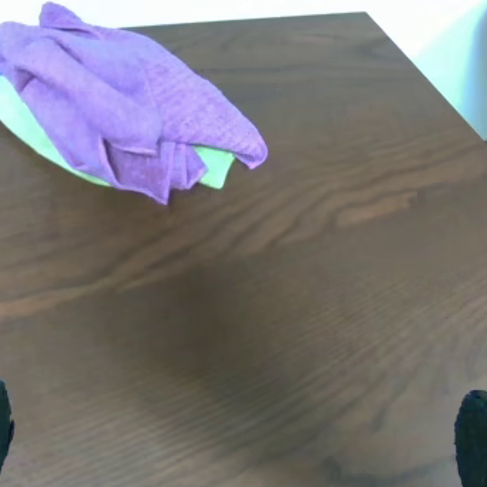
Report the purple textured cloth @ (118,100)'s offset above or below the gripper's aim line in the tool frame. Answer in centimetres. Move 3.0 centimetres up.
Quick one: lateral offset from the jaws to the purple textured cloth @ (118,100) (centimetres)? 9.2 centimetres to the left or so.
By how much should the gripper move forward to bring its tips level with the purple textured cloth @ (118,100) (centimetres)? About 31.4 centimetres along the axis.
